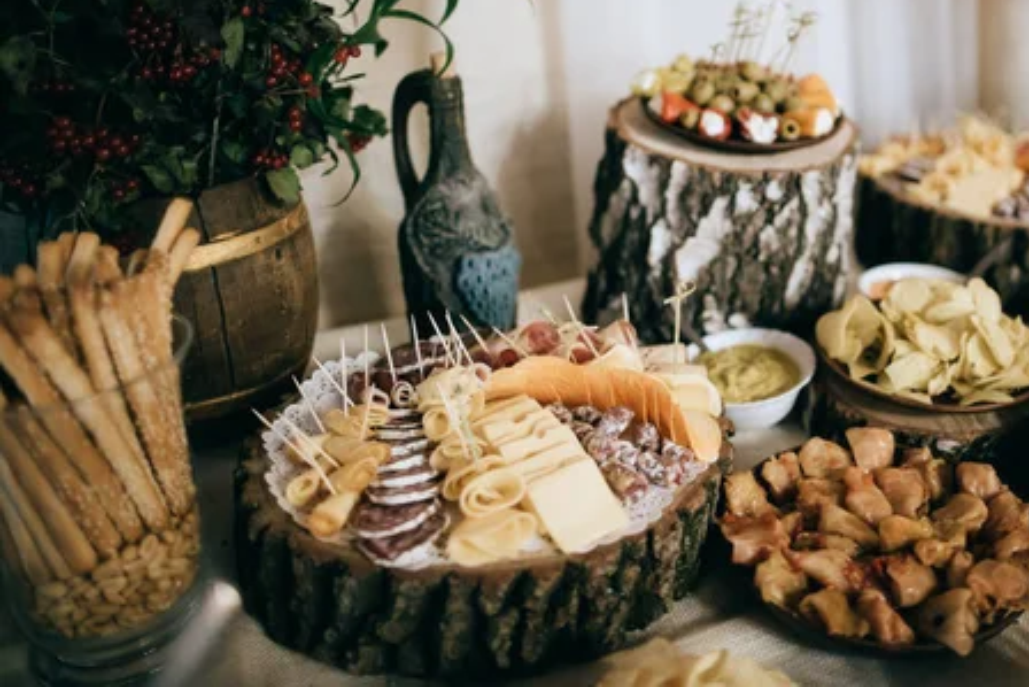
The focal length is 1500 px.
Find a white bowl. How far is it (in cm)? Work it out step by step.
Location: (779, 400)
Opposite edges: (761, 329), (768, 426)
Span in the image = sqrt((768 - 761)^2 + (426 - 329)^2) = 97 px
Physical span: about 8.3 cm
Distance from the camera = focal length * physical span / span in the image = 1500 * 8.3 / 97 = 128.4 cm
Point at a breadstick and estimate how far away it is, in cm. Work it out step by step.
Location: (95, 336)
Opposite edges: (76, 240), (127, 536)
Span in the image = sqrt((127 - 76)^2 + (536 - 240)^2) = 300 px
Physical span: about 19.7 cm
Distance from the camera = focal length * physical span / span in the image = 1500 * 19.7 / 300 = 98.5 cm
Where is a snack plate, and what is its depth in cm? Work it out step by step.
Location: (869, 644)
Opposite edges: (733, 568), (986, 642)
Span in the image = sqrt((986 - 733)^2 + (642 - 568)^2) = 264 px
Physical span: about 18.3 cm
Distance from the camera = focal length * physical span / span in the image = 1500 * 18.3 / 264 = 104.0 cm
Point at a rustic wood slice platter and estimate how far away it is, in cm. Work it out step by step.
Location: (455, 596)
Opposite edges: (244, 591), (690, 587)
Span in the image = sqrt((690 - 244)^2 + (591 - 587)^2) = 446 px
Physical span: about 30.4 cm
Distance from the camera = focal length * physical span / span in the image = 1500 * 30.4 / 446 = 102.2 cm
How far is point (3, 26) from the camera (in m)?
1.101
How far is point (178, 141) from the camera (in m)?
1.157
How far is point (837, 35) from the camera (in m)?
1.760
